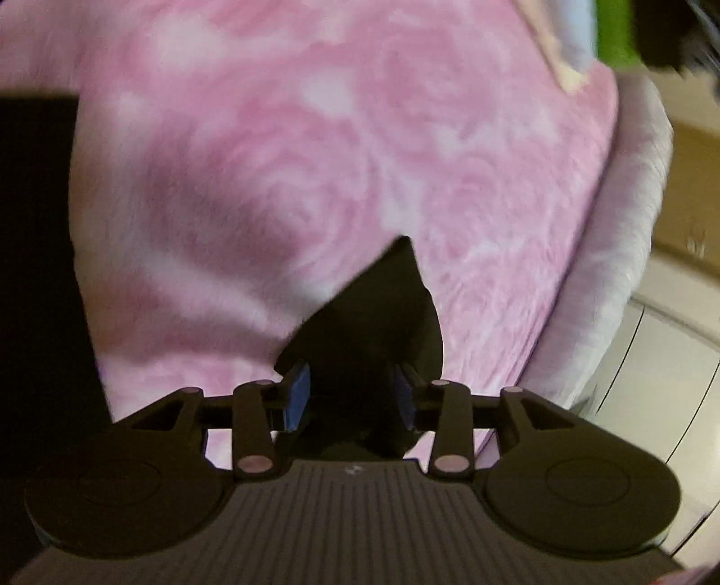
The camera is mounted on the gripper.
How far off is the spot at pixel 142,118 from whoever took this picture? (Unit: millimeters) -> 81 millimeters
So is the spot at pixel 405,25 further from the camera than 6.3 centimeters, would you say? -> yes
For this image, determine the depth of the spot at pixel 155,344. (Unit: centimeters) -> 11.5 centimeters
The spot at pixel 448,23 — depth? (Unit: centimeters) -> 14.8 centimeters
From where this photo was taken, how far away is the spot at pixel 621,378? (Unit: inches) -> 59.1 inches
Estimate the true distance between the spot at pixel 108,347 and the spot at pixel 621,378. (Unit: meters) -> 2.265 meters
